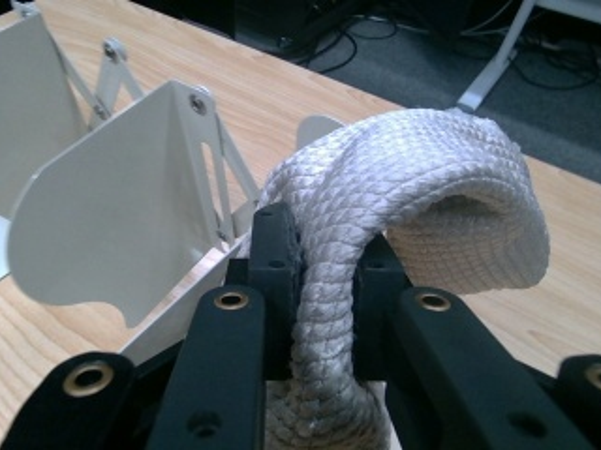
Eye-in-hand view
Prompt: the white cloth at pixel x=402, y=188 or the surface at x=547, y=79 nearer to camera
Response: white cloth at pixel x=402, y=188

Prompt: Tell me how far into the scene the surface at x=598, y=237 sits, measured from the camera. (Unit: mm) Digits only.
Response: 332

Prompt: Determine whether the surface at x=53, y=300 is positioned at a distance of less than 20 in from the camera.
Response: yes

